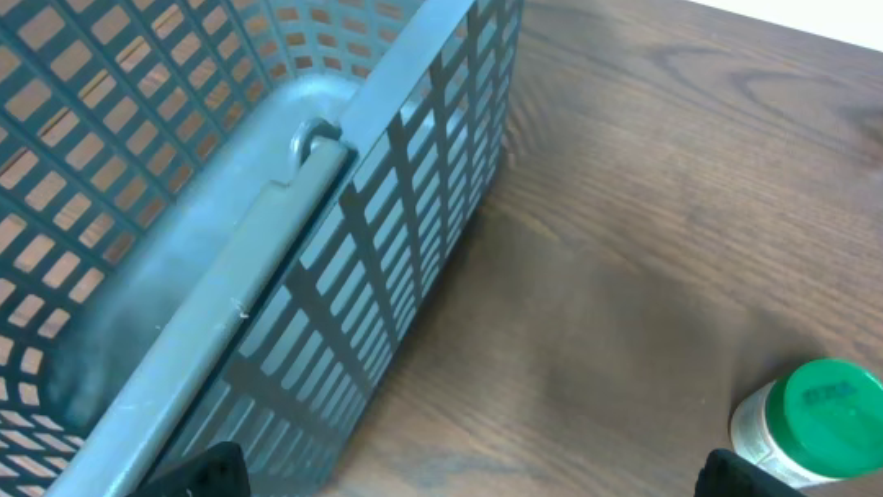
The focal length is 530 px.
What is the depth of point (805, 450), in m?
0.295
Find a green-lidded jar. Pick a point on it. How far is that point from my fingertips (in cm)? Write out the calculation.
Where the fingertips would meet: pixel (467, 480), depth ≈ 9.5 cm
Green-lidded jar: pixel (820, 424), depth ≈ 29.8 cm
Ahead = object depth - fingertip depth = 29.8 - 9.5 = 20.3 cm
Right of the fingertips ≈ 19.7 cm
Down from the fingertips ≈ 4.1 cm
Total distance = sqrt(ahead^2 + right^2 + down^2) = sqrt(20.3^2 + 19.7^2 + 4.1^2) = 28.6 cm
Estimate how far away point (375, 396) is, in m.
0.401
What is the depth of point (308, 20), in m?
0.446
